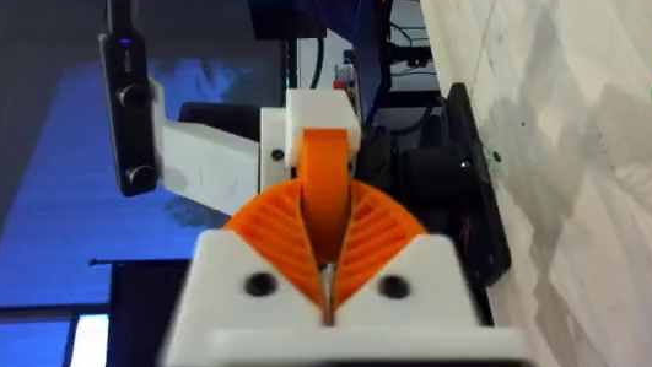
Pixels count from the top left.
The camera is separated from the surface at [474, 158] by 0.42m.
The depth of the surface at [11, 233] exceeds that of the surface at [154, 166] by 2.06m.
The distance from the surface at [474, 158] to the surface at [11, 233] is 2.72m.
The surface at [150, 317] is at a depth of 1.67m.
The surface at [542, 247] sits 0.32m from the camera.
